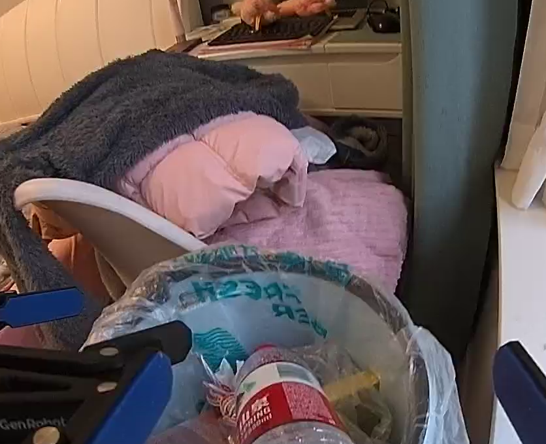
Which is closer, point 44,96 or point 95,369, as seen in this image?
point 95,369

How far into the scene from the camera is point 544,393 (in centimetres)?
7.5

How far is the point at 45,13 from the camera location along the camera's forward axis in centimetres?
125.6

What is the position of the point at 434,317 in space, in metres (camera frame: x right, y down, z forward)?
(0.328, 0.195, 0.753)

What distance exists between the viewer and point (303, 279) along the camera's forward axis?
0.319 meters

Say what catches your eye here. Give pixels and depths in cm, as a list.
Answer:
- white chair (107, 208): 34.8 cm
- teal curtain (455, 71): 44.0 cm

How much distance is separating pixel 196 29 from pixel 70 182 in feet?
3.015

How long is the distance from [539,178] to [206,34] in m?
0.879

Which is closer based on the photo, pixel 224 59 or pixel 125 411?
pixel 125 411

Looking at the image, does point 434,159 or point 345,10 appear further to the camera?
point 345,10

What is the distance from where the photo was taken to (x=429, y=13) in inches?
15.53

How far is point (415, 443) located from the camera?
184 millimetres

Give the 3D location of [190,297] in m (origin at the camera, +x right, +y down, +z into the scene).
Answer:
(-0.072, 0.063, 0.335)

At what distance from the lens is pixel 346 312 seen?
12.19 inches

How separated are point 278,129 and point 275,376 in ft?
0.941

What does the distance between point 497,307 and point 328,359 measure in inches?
7.72

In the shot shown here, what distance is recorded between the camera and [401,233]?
59.3 centimetres

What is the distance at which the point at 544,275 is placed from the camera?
0.364 m
